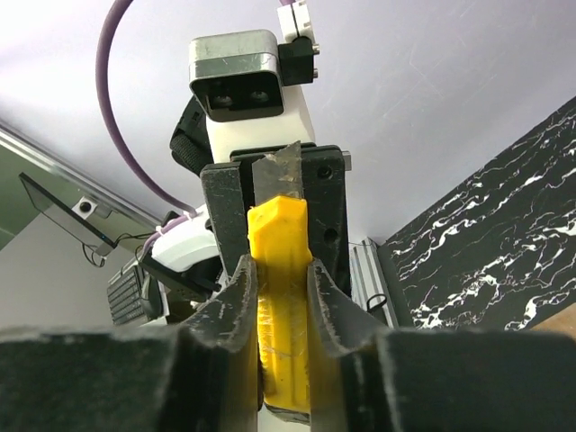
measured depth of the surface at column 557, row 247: 0.510 meters
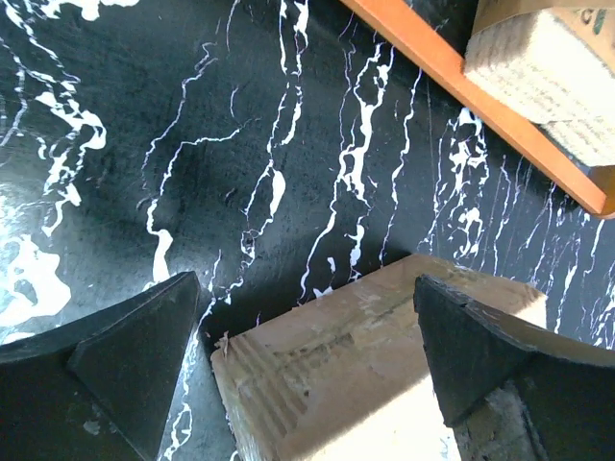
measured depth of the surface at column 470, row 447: 0.099 meters
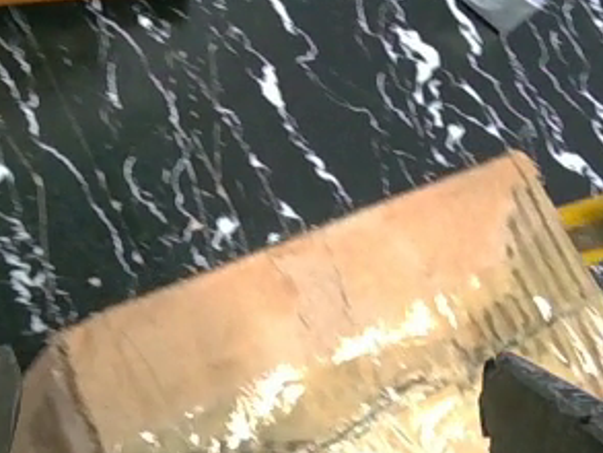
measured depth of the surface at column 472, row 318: 0.230 meters
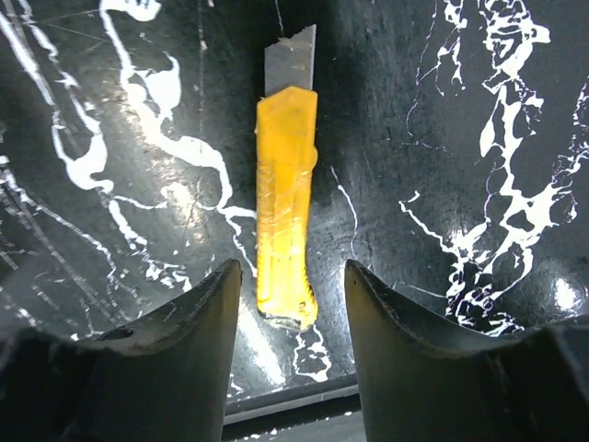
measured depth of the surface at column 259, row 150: 0.143 meters
